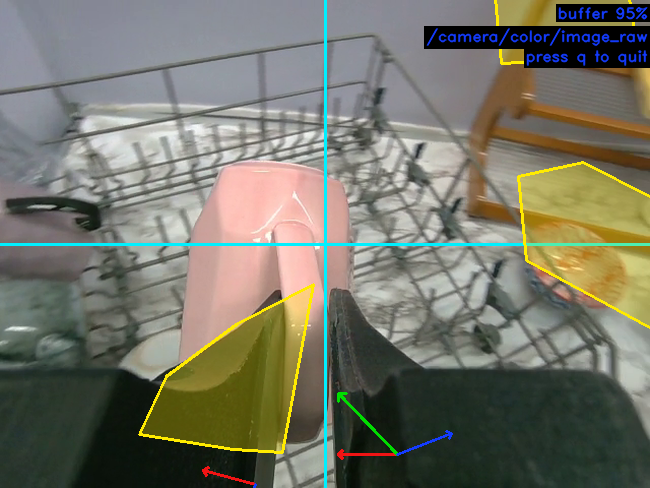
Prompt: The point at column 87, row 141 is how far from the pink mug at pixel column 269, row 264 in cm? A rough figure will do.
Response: Just about 56 centimeters.

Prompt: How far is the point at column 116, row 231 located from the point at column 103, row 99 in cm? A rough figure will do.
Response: Best guess: 27 centimeters.

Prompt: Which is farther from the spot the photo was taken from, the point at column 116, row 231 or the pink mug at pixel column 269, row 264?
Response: The point at column 116, row 231 is deeper.

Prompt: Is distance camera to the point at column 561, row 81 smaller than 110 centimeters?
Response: yes

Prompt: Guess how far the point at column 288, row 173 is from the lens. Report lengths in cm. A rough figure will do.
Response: It's 17 centimeters away.

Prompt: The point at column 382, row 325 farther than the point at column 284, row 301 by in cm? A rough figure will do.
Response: It's 34 centimeters farther away.

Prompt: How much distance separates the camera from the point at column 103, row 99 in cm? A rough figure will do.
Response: 64 centimeters or so.

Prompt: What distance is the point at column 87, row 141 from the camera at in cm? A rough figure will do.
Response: The camera is 58 centimeters from the point at column 87, row 141.

